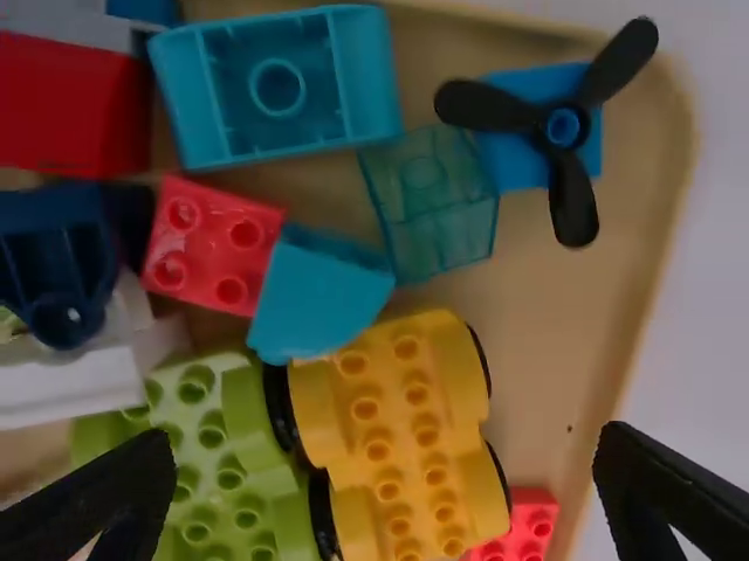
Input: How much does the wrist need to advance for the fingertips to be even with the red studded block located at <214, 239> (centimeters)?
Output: Around 4.9 cm
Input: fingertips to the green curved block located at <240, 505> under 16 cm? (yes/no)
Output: Yes
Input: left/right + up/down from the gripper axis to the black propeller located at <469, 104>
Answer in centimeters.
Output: 2.2 cm right and 6.2 cm up
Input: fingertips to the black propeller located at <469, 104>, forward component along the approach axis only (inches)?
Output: Around 2.4 in
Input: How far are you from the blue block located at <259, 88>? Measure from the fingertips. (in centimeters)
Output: Around 9.3 cm
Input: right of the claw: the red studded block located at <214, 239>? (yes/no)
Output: No
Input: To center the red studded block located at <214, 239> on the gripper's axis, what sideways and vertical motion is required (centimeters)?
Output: 4.7 cm left and 2.9 cm up
